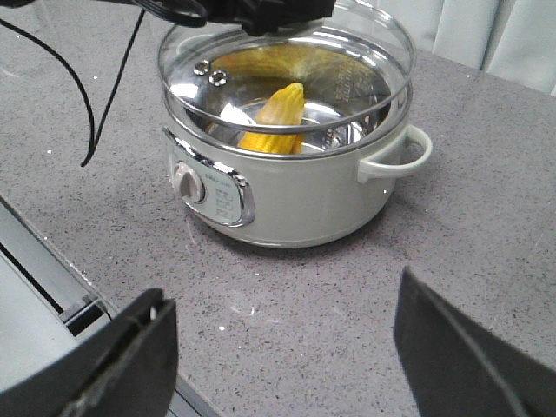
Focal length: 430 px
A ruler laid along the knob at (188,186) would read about 1.5 inches.
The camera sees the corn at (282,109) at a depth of 17.9 inches.
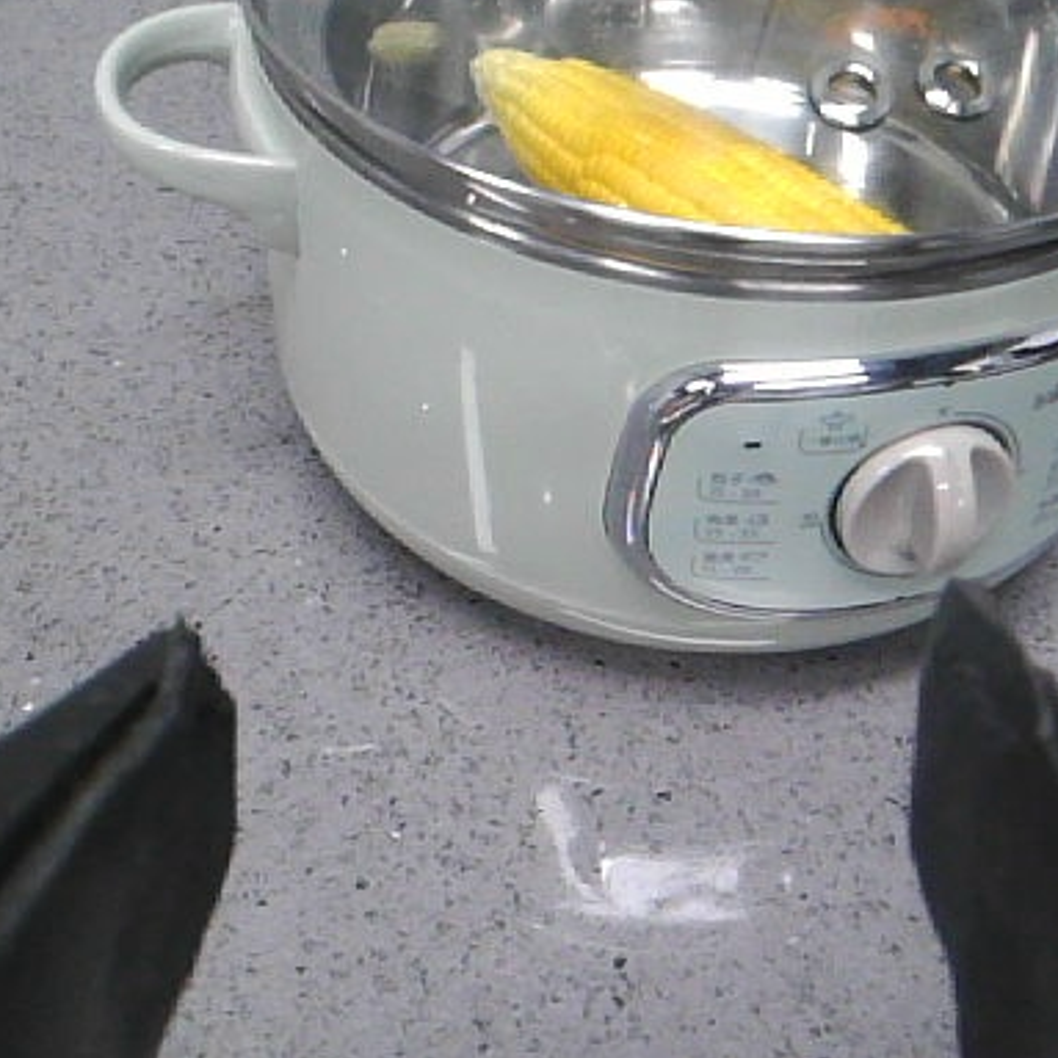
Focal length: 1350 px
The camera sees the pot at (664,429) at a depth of 10.5 inches.
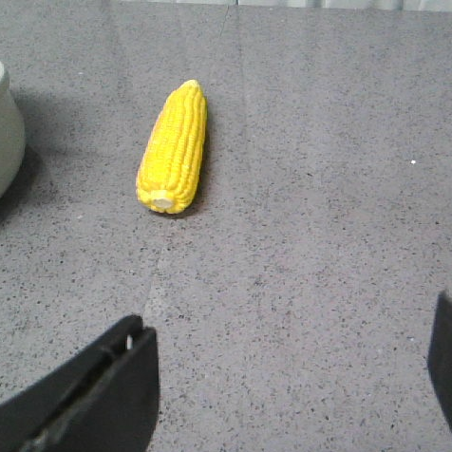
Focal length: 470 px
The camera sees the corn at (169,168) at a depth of 15.5 inches.
